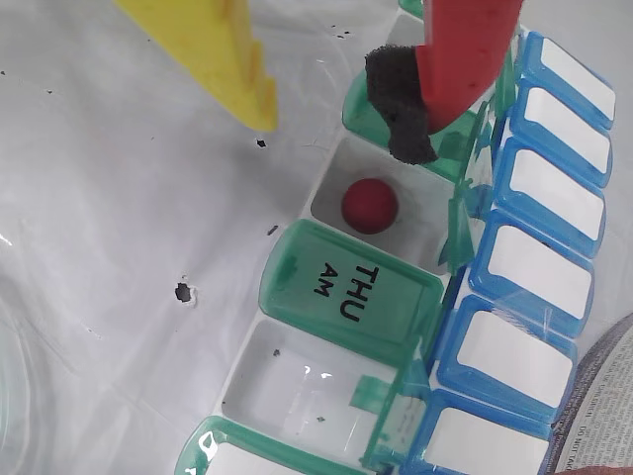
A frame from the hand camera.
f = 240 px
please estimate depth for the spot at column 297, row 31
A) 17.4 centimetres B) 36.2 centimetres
A)
